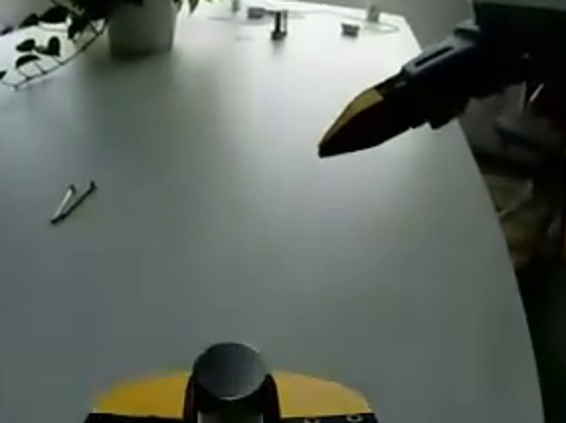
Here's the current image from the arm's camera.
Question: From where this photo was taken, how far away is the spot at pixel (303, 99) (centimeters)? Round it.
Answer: 55

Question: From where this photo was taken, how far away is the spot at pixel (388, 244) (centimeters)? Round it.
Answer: 30

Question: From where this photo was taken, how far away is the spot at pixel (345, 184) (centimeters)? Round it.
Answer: 37

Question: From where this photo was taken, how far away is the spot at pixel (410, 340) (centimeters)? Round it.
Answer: 23

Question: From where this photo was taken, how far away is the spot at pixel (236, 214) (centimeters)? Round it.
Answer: 32

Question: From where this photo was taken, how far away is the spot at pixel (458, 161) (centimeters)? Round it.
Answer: 44

